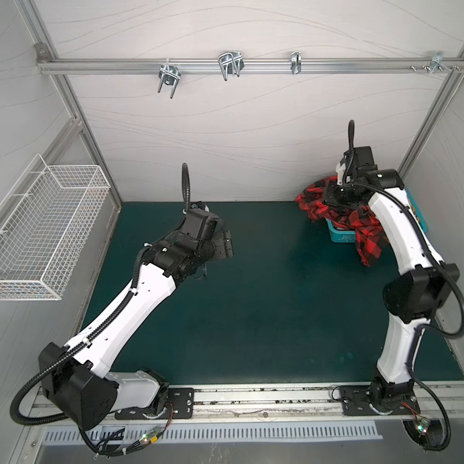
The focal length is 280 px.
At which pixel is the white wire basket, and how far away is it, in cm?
(19, 248), 67.4 cm
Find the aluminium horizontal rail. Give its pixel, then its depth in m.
(46, 65), 0.788 m
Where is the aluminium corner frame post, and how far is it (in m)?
(43, 50), 0.785 m
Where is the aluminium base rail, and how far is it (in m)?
(215, 405), 0.761 m
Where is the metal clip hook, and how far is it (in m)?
(296, 66), 0.806 m
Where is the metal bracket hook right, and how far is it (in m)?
(438, 62), 0.787 m
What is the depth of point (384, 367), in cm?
65.6
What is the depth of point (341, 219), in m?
1.044
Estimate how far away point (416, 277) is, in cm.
50.1
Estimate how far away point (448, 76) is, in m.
0.879
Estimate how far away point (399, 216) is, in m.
0.571
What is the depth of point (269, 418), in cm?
73.3
